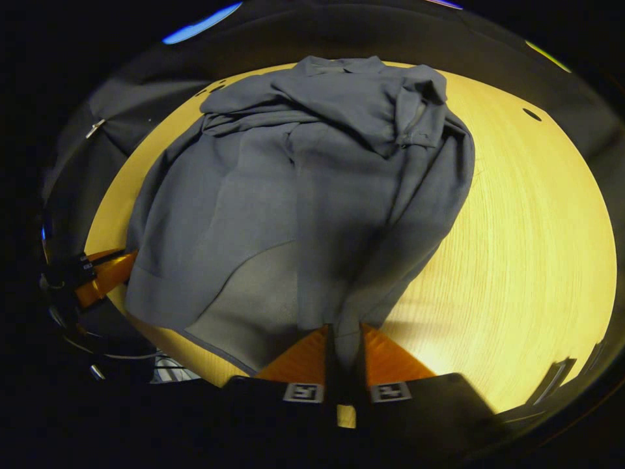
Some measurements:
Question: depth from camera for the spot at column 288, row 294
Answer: approximately 0.154 m

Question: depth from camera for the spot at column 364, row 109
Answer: approximately 0.197 m

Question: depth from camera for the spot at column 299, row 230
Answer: approximately 0.169 m

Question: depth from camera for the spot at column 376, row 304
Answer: approximately 0.138 m

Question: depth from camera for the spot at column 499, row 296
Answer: approximately 0.116 m

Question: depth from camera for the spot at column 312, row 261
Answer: approximately 0.158 m

